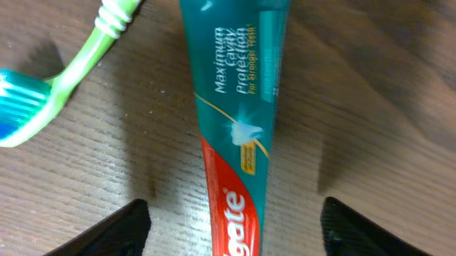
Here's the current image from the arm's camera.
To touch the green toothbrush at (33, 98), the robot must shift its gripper 0.061 meters left, 0.049 meters up and 0.001 meters back.
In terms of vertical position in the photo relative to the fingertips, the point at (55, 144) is further up.
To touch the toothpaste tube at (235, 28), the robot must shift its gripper 0.003 meters right, 0.069 meters up and 0.002 meters forward.
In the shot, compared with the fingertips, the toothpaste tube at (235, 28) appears higher.
